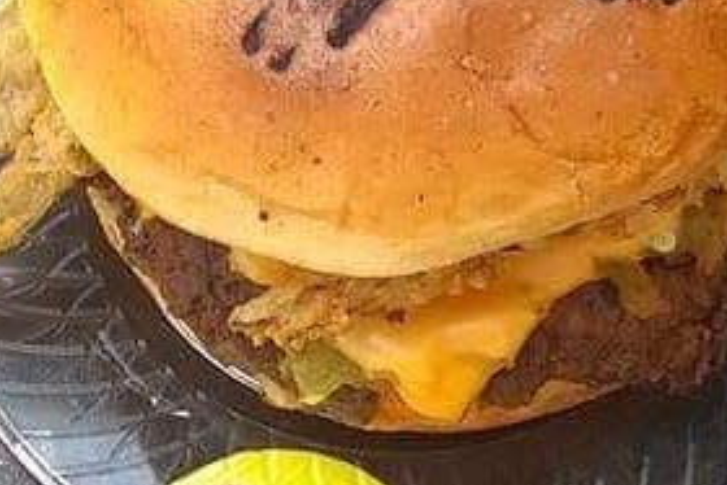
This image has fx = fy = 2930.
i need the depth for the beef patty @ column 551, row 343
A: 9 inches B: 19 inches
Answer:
B
